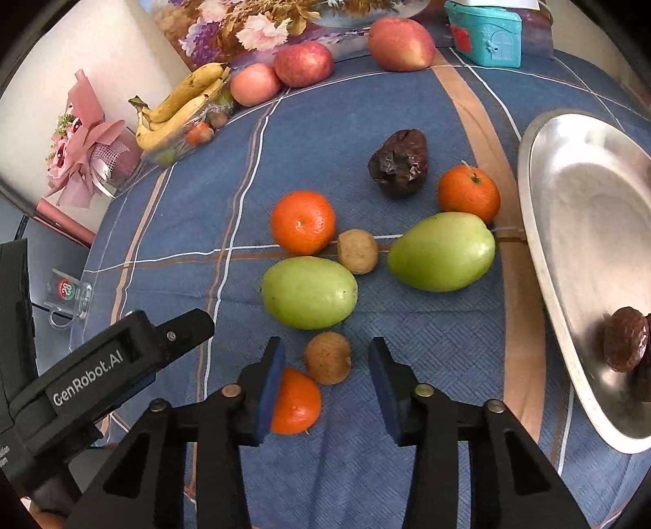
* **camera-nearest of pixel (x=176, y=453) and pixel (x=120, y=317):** Pixel (x=176, y=453)
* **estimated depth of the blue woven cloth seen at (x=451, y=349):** 10.9 centimetres
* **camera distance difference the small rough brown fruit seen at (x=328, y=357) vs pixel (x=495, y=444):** 6.7 centimetres
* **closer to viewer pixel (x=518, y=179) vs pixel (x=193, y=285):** Pixel (x=518, y=179)
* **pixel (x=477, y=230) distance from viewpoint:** 9.3 centimetres
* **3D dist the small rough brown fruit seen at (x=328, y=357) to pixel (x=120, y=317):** 30.3 centimetres
